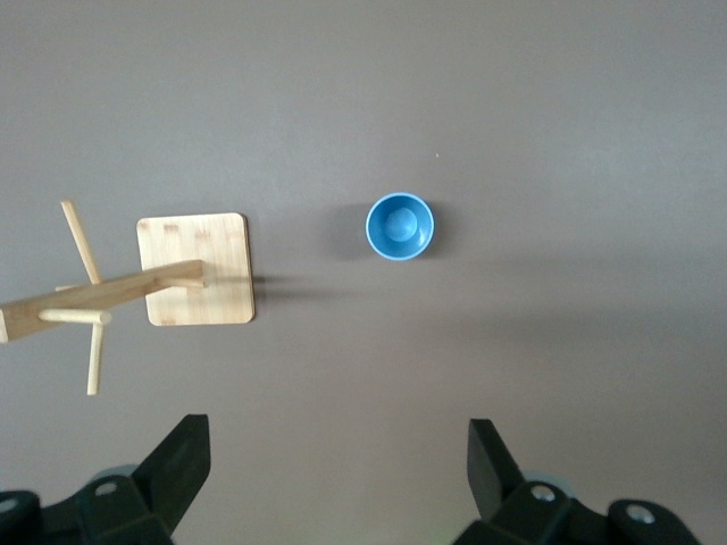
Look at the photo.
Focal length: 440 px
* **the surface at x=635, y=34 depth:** 0.564 m
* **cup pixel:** x=400, y=227
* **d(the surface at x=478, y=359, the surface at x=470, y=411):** 0.081 m
